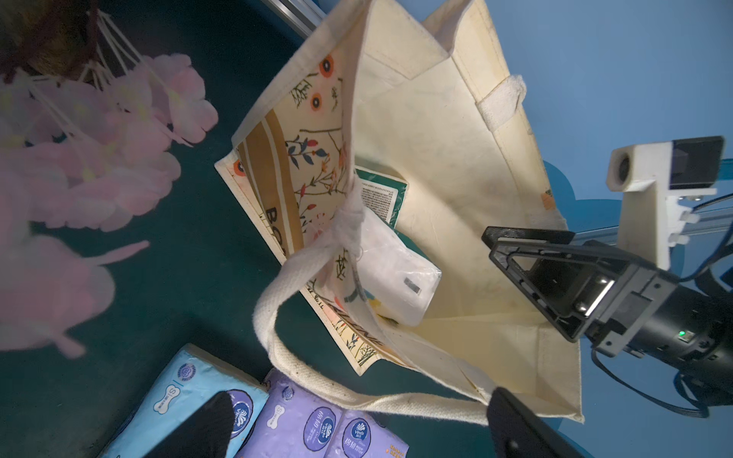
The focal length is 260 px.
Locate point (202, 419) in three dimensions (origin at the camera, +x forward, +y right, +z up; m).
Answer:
(0.076, -0.048, -0.050)

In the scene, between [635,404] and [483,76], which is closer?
[483,76]

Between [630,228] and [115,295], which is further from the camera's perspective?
[115,295]

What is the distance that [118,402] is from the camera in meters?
0.257

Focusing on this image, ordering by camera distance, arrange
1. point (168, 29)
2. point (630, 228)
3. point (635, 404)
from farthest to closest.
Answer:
point (635, 404)
point (168, 29)
point (630, 228)

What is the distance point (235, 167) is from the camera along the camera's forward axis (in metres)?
0.338

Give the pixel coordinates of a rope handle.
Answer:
(264, 315)

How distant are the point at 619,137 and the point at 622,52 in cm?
15.5

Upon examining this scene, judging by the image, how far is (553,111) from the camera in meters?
0.431

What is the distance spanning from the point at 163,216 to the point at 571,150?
666mm

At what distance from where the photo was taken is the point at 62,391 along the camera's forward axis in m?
0.237

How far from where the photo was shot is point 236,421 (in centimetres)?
26.1

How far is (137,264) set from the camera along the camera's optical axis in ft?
0.907

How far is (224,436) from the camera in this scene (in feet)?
0.277

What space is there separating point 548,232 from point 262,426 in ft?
1.131

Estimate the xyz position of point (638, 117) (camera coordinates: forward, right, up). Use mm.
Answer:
(404, 433, 179)

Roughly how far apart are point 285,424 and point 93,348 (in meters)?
0.205

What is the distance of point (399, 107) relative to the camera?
254mm
